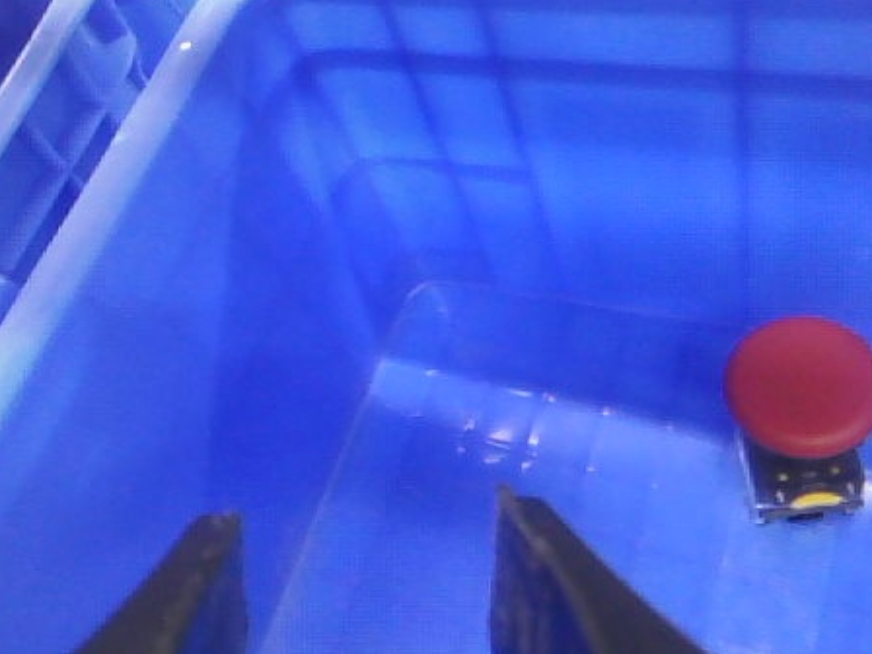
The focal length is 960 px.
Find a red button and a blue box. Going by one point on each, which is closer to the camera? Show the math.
Red button: pixel (806, 384), depth: about 24.7 cm
Blue box: pixel (442, 215), depth: about 34.5 cm
Comparison: 24.7 < 34.5
Closer: red button
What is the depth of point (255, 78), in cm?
28.2
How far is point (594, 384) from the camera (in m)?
0.346
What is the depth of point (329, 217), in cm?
33.3
